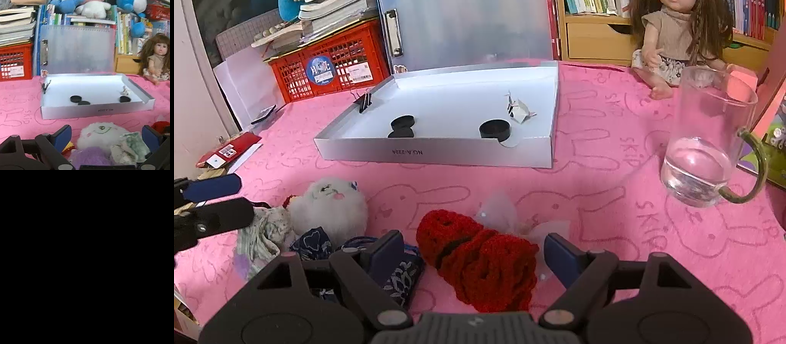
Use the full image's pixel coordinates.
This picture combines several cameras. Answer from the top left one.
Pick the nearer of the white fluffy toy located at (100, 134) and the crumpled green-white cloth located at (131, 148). The crumpled green-white cloth
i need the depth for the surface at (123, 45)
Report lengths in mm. 695 mm
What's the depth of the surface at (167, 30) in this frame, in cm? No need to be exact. 67 cm
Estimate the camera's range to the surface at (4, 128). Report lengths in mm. 271 mm
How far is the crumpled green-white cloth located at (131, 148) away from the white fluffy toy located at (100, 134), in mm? 77 mm
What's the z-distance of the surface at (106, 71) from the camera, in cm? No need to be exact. 63 cm
